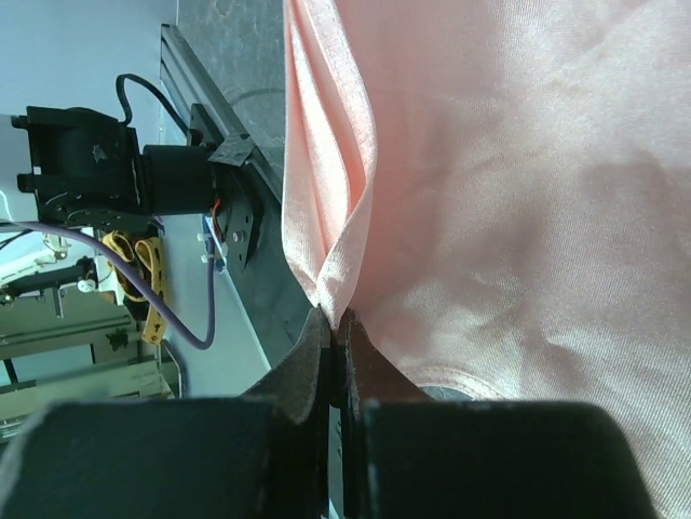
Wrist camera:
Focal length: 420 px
From where the camera is, is the surface at x=379, y=430 the more distant one compared to the surface at x=628, y=297? Return JSON.
Answer:
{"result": false}
How far is the surface at x=578, y=300 located from the surface at x=75, y=213? (Unit: cm) Return JSON.
Answer:
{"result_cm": 32.7}
Estimate depth: the surface at x=402, y=119. (Unit: cm) Return JSON.
Answer:
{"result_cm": 18.5}
